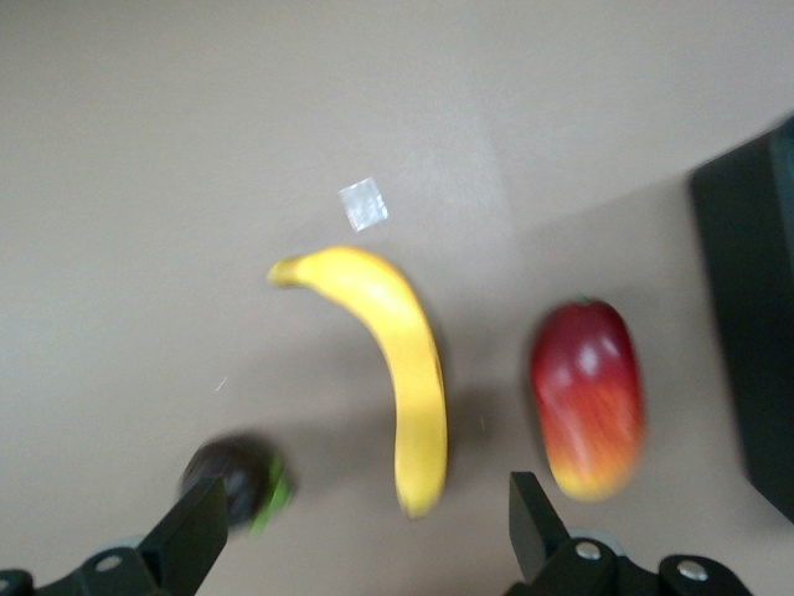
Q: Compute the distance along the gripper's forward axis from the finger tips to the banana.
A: approx. 13 centimetres
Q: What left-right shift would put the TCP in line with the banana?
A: left: 2 centimetres
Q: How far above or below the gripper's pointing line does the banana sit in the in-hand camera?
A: up: 7 centimetres
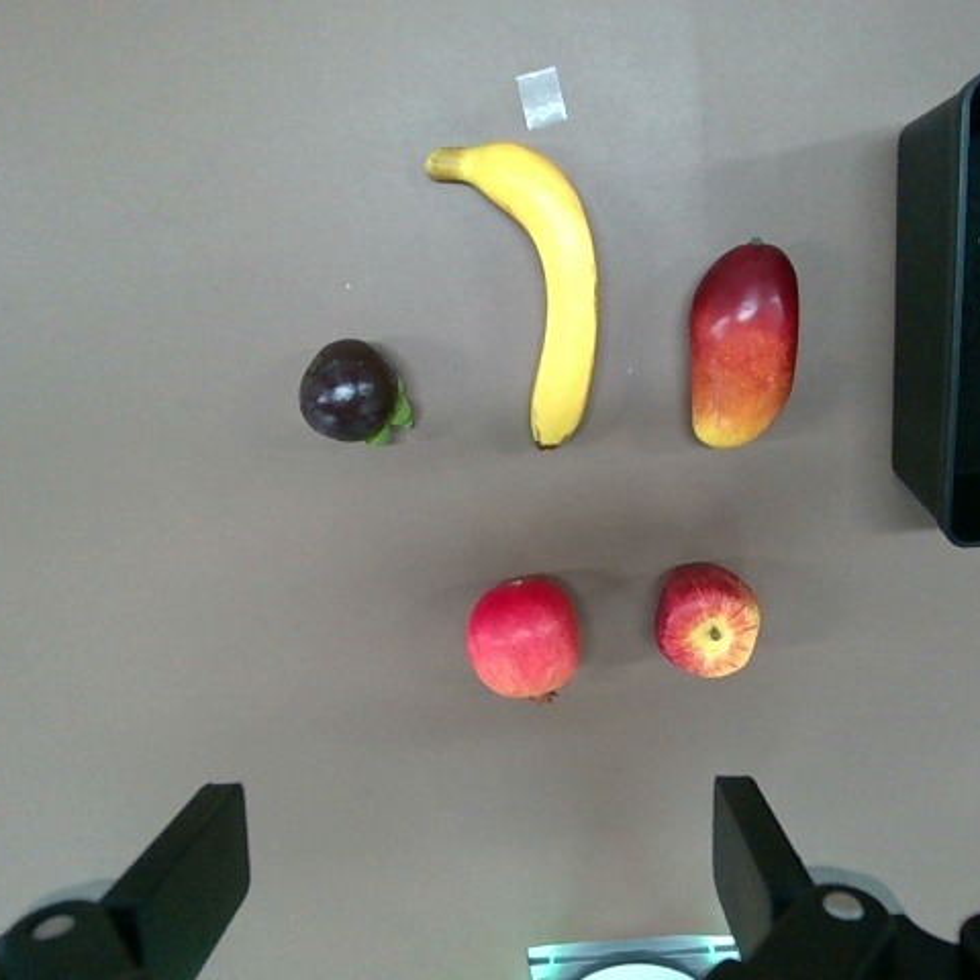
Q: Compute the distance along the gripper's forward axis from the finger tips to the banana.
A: approx. 30 centimetres
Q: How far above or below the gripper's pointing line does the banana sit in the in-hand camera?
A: up: 22 centimetres
